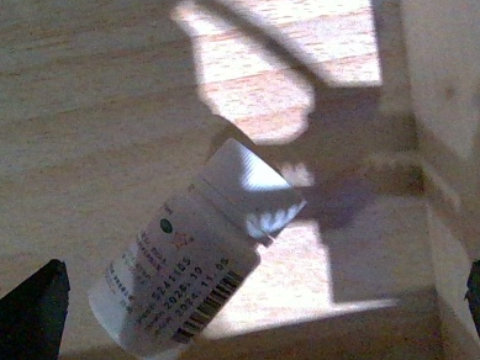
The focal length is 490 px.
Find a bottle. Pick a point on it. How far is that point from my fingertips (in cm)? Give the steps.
Where the fingertips would meet: pixel (263, 280), depth: about 10.0 cm
Bottle: pixel (159, 294), depth: about 10.6 cm
Ahead = object depth - fingertip depth = 10.6 - 10.0 = 0.6 cm
Right of the fingertips: about -2.2 cm
Down from the fingertips: about 0.4 cm
Distance = sqrt(ahead^2 + right^2 + down^2) = sqrt(0.6^2 + (-2.2)^2 + 0.4^2) = 2.3 cm
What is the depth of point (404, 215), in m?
0.146
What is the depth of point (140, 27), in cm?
13.8
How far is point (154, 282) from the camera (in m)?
0.106
